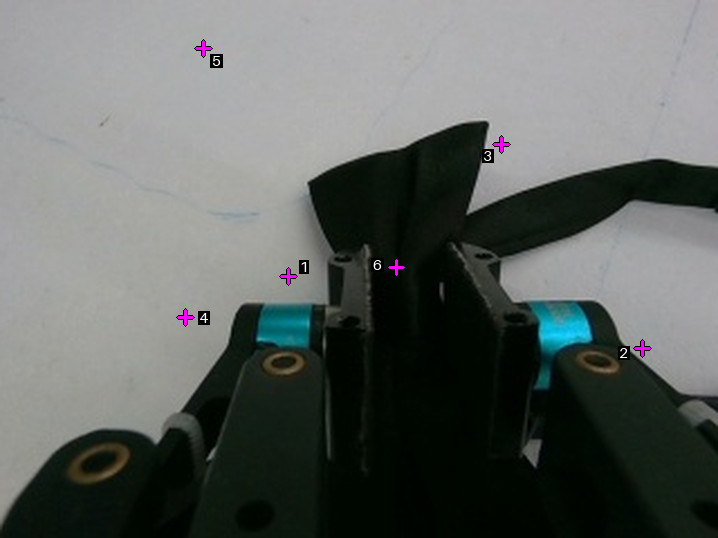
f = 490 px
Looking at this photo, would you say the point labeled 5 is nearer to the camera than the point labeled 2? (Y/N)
N.
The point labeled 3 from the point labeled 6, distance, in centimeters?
6.2cm.
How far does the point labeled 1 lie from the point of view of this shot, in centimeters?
12.0cm.
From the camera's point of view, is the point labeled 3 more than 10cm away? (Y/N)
Y.
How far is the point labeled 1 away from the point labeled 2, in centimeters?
8.3cm.
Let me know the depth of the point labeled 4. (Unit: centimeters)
11.6cm.
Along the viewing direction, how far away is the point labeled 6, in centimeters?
9.9cm.
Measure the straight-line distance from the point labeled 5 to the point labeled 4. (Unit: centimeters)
9.8cm.
